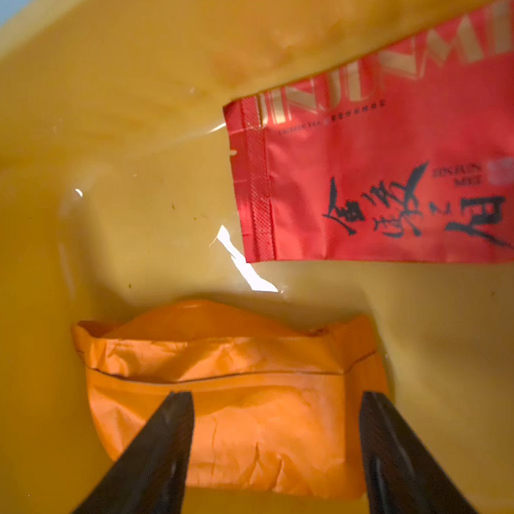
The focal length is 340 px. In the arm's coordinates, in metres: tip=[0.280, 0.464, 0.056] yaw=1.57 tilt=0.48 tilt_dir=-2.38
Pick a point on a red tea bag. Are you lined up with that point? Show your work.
Red tea bag: pixel (453, 149)
Spot straight below the gripper: (290, 394)
Gap right in the picture ≈ 0.041 m
Gap up in the picture ≈ 0.068 m
Picture right, in the arm's axes = (cos(yaw), sin(yaw)) = (cos(1.57), sin(1.57)) = (0.001, 1.000)
Picture up, in the arm's axes = (-sin(yaw), cos(yaw)) = (-1.000, 0.001)
Move = gap right · picture right + gap up · picture up = 0.041 · (0.001, 1.000) + 0.068 · (-1.000, 0.001) = (-0.068, 0.041) m
Target = tip + move = (0.280, 0.464) + (-0.068, 0.041) = (0.212, 0.505) m
Distance to move = √((-0.068)² + 0.041²) = 0.079 m
Lined up (within 0.02 m)? 0.079 ≥ 0.02, so no
